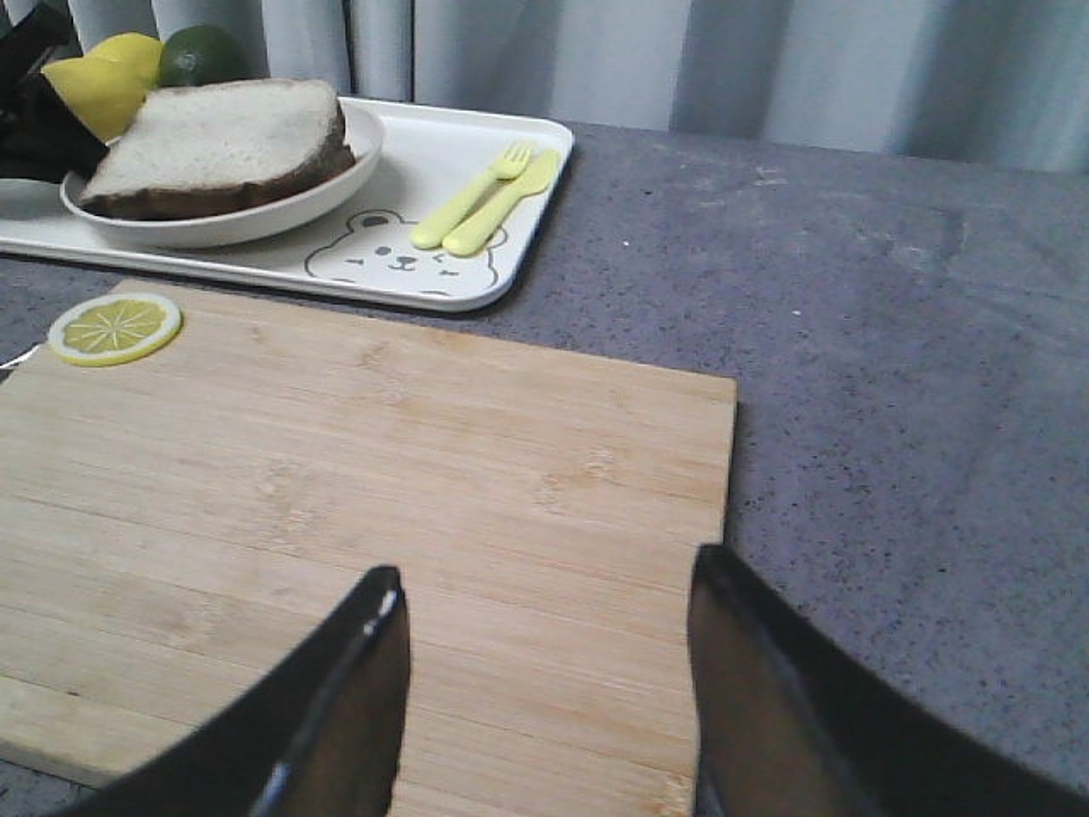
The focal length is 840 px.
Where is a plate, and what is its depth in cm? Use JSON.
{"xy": [232, 228], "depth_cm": 47.3}
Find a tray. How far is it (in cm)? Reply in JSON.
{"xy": [436, 148], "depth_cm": 63.0}
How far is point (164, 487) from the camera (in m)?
0.333
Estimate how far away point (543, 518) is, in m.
0.323
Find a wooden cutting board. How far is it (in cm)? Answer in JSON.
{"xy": [206, 489], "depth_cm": 33.3}
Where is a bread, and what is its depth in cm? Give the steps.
Location: (222, 148)
Edge pixels: (102, 160), (342, 136)
Size in the image = sqrt((342 - 102)^2 + (160 - 136)^2) = 241 px
Physical size: about 14.1 cm
Depth = focal length * physical size / size in the image = 840 * 14.1 / 241 = 49.1 cm
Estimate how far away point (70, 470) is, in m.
0.339
